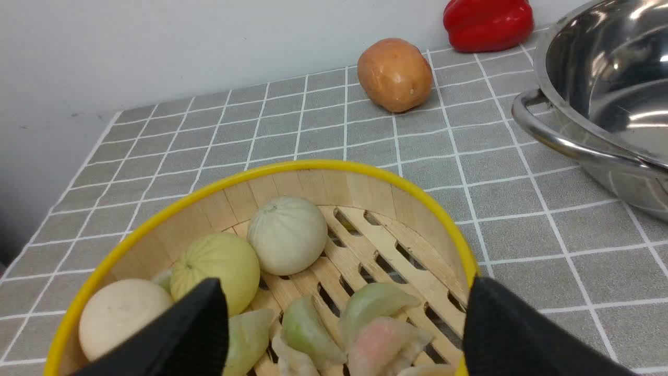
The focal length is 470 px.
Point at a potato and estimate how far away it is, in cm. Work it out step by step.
Pixel: (395, 76)
Edges: (373, 44), (416, 105)
Size in the image = √((416 − 373)² + (105 − 44)²) = 75 px
Actual size ≈ 7.3 cm
Depth = focal length × actual size ÷ size in the image = 470 × 7.3 ÷ 75 = 45.7 cm
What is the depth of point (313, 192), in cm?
33.9
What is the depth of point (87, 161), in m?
0.512
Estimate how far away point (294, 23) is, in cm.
53.2
